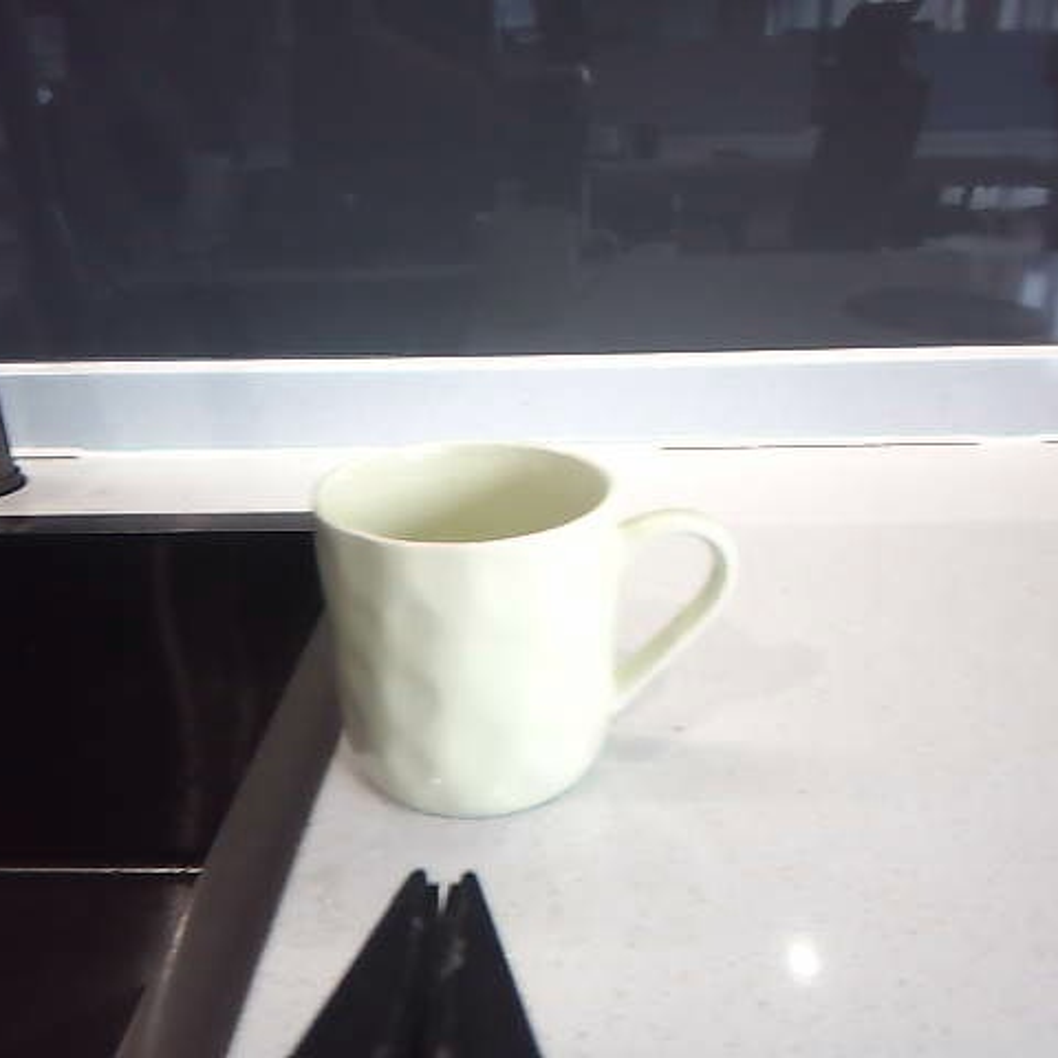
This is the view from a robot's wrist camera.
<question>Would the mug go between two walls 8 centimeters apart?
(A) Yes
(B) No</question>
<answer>B</answer>
